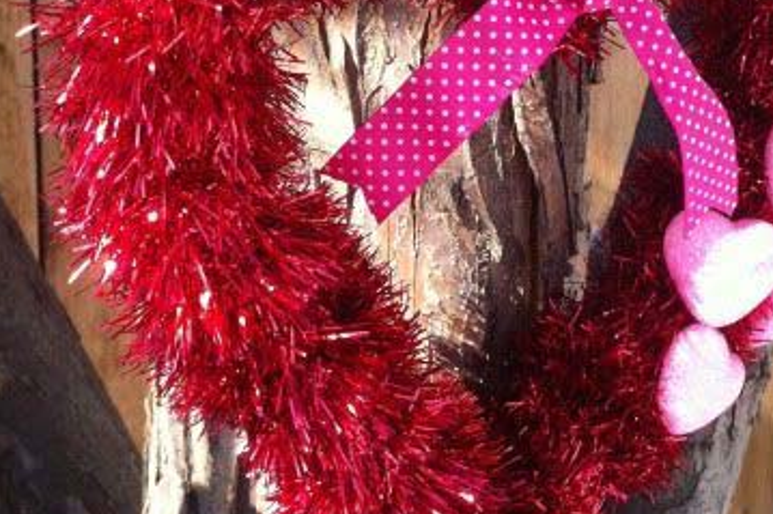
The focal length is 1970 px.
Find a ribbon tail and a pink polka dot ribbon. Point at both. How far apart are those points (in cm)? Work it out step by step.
Ribbon tail: pixel (451, 95), depth ≈ 78.2 cm
Pink polka dot ribbon: pixel (543, 29), depth ≈ 78.8 cm
Difference across the image ≈ 4.6 cm
Depth difference = 78.8 − 78.2 = 0.6 cm
Total distance = √(difference across the image² + depth difference²) = √(4.6² + 0.6²) = 4.6 cm
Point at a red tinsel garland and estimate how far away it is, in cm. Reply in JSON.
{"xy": [289, 248], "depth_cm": 75.3}
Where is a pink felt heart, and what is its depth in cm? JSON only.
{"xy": [724, 265], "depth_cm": 84.3}
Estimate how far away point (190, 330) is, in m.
0.75
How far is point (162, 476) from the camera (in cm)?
91.1
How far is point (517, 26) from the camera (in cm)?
78.4
